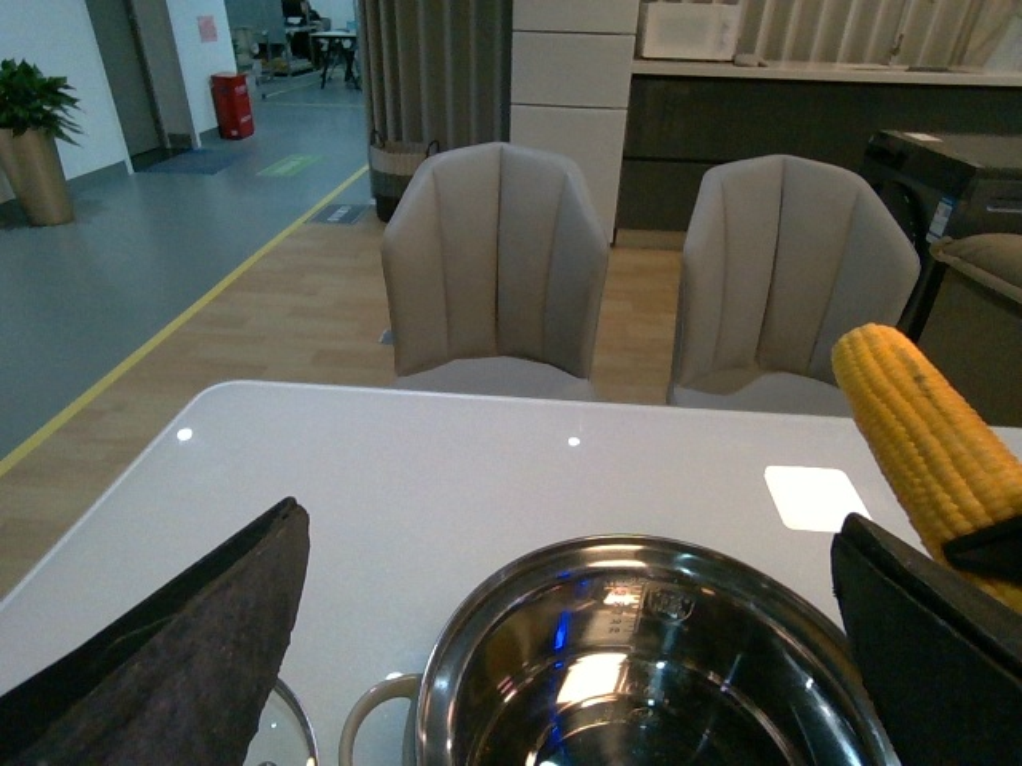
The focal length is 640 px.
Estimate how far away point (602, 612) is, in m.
0.401
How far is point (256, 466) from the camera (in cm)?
69.6
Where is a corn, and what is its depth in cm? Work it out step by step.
Pixel: (952, 474)
Edges: (856, 329), (987, 526)
Apparent span = sqrt((987 - 856)^2 + (526 - 329)^2) = 237 px
Physical span ≈ 9.8 cm
Depth = focal length * physical span / apparent span = 640 * 9.8 / 237 = 26.5 cm
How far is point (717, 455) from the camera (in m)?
0.735
